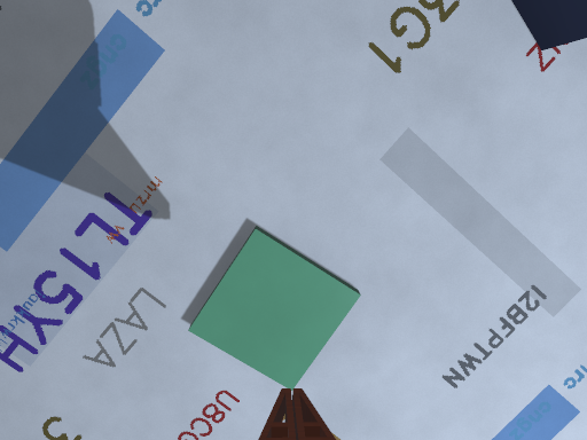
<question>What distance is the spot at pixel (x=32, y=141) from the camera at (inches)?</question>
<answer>It's 9.8 inches away.</answer>
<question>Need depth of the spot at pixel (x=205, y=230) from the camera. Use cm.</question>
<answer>Around 26.4 centimetres.</answer>
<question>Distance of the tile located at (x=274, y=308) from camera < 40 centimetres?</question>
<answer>yes</answer>
